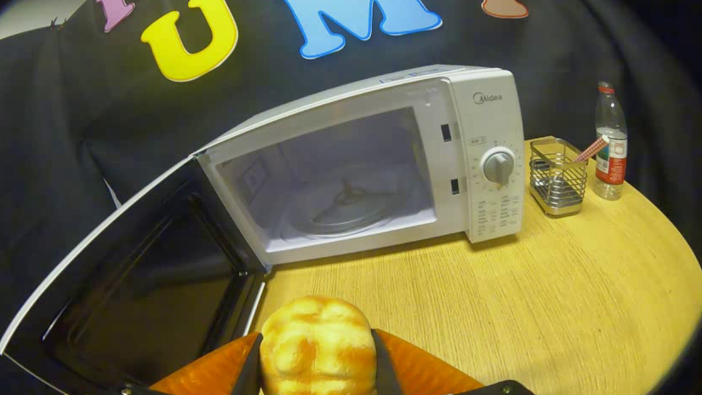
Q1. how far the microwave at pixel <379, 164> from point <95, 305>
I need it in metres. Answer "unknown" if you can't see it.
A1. Approximately 0.517 m

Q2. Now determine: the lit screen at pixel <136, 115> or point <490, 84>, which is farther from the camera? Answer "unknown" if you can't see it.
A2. unknown

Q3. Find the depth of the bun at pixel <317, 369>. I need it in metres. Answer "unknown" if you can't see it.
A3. Approximately 0.094 m

